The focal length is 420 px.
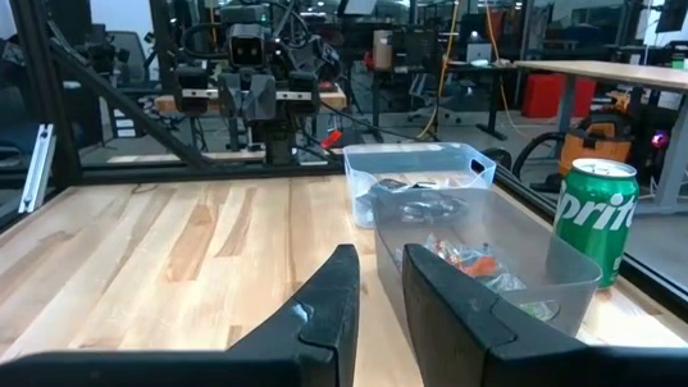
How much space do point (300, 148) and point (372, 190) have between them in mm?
244

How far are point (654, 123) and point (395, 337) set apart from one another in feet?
10.145

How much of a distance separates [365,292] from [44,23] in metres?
0.643

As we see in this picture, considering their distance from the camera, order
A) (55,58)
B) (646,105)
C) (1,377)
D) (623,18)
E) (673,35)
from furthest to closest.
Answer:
1. (623,18)
2. (673,35)
3. (646,105)
4. (55,58)
5. (1,377)

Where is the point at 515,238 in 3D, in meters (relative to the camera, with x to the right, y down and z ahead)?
(0.176, 0.047, 0.424)

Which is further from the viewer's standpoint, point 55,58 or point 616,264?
point 55,58

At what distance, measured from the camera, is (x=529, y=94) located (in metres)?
4.521

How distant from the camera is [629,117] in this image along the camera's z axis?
275.1 centimetres

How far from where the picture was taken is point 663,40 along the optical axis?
3957 mm

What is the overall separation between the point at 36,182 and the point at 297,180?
0.397 m

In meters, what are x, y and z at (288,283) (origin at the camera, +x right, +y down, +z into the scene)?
(-0.056, 0.092, 0.429)

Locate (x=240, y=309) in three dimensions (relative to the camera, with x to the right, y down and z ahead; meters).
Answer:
(-0.097, 0.108, 0.391)

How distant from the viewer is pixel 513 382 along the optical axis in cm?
5.3

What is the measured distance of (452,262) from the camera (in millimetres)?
419

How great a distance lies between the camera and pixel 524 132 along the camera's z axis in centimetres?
409.4

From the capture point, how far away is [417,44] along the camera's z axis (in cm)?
380.4

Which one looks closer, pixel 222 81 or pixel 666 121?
pixel 222 81

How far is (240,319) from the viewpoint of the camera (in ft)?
1.238

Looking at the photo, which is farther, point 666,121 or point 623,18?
point 623,18

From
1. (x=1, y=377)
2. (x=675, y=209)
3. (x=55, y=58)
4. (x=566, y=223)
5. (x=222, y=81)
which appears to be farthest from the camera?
(x=675, y=209)

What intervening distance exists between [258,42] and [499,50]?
4262 millimetres

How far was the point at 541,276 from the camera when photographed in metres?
0.376

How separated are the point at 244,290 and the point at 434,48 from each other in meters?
3.806
